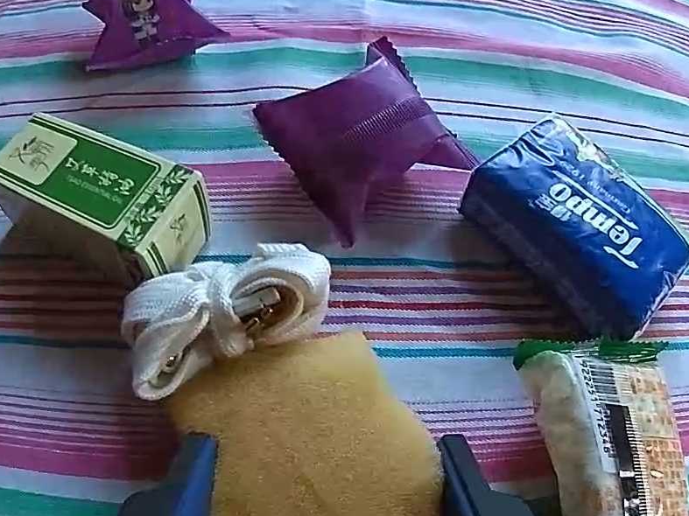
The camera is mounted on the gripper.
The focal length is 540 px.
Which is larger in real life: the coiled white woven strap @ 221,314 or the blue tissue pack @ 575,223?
the blue tissue pack
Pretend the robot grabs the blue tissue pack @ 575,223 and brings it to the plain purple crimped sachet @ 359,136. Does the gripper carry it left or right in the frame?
left
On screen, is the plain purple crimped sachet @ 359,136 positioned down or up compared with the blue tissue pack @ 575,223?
up
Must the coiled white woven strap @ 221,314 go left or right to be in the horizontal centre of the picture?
right
